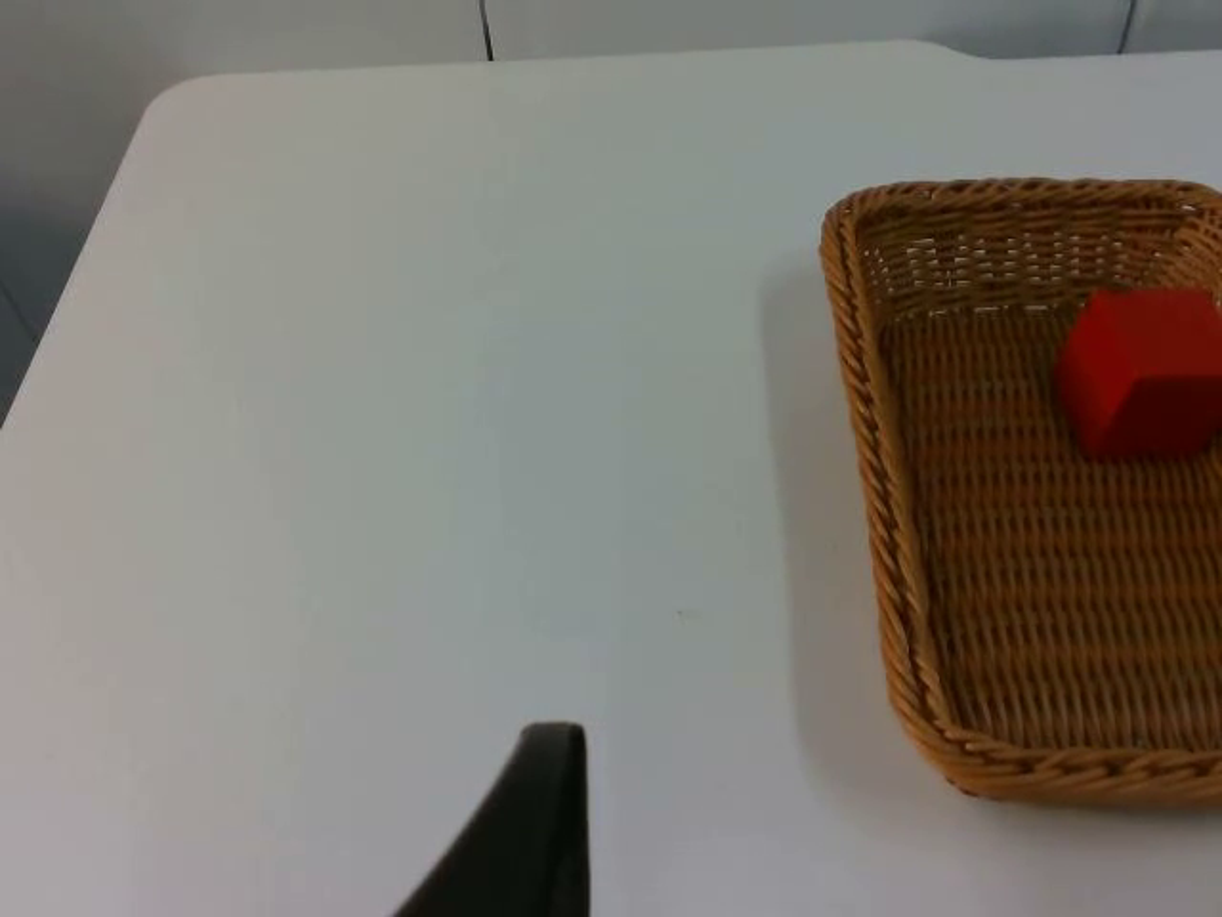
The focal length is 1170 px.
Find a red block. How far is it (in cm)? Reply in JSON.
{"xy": [1138, 367], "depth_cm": 45.2}
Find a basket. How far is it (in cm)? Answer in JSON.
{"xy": [1051, 581], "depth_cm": 45.3}
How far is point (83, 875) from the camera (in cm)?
41.2
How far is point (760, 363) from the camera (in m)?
0.559
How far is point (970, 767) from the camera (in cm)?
35.5
